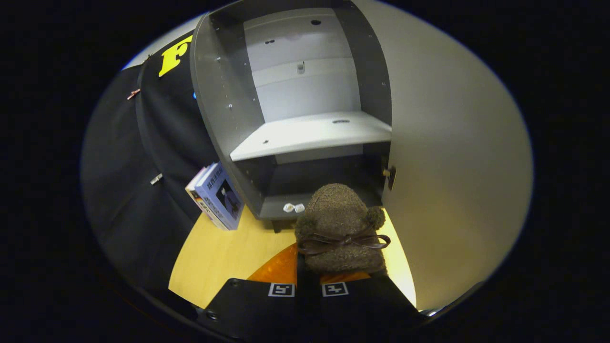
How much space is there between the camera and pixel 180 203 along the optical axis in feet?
2.48

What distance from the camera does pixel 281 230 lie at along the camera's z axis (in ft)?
1.60

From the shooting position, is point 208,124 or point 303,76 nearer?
point 208,124

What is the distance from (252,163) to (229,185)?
0.662ft

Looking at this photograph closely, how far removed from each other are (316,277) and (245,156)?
0.29m

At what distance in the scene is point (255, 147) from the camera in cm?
30.2

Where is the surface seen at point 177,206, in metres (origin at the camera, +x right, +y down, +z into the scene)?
(-0.858, 0.219, 0.733)

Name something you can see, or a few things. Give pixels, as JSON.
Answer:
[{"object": "shoe", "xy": [339, 228]}]

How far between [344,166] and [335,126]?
0.23m

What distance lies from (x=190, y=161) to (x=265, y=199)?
0.62m

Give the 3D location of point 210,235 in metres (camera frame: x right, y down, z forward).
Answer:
(-0.393, 0.264, 0.497)

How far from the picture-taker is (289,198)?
444 millimetres

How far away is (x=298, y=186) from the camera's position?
19.22 inches

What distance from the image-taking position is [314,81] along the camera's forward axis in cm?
40.5

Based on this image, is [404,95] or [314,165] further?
[314,165]

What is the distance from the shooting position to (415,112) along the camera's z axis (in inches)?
6.34

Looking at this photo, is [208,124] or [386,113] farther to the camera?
[386,113]

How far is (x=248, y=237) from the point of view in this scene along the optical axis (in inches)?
18.82
